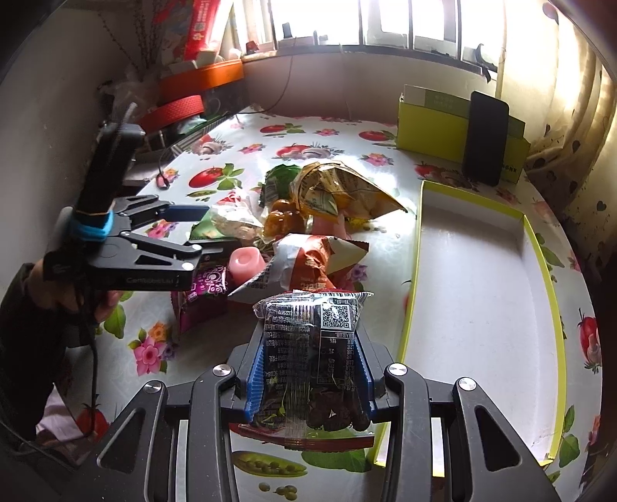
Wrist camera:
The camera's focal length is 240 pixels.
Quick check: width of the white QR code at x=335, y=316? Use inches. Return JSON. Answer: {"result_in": 0.5}
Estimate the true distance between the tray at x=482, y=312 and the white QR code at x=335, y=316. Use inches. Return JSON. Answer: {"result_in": 6.2}
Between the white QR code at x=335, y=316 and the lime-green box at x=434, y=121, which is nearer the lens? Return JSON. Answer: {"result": "white QR code"}
